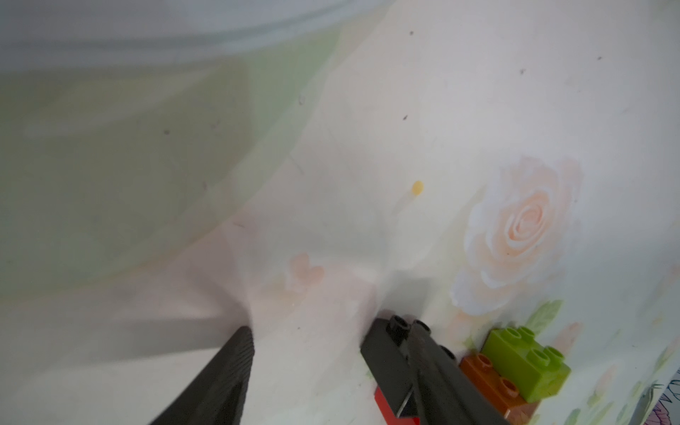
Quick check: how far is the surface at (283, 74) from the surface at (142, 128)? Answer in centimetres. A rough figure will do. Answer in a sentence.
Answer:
distance from the surface at (283, 74) to the surface at (142, 128) is roughly 4 cm
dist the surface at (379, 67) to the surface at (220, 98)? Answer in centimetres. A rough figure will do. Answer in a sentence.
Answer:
distance from the surface at (379, 67) to the surface at (220, 98) is roughly 6 cm
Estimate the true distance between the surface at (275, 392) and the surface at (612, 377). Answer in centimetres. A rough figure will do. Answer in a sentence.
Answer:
The segment joining the surface at (275, 392) and the surface at (612, 377) has a length of 43 cm.
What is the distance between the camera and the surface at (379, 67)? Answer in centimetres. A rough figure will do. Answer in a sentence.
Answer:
The camera sees the surface at (379, 67) at a depth of 9 cm.
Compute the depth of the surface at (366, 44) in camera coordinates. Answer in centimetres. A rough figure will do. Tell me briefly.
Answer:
The depth at the surface at (366, 44) is 8 cm.
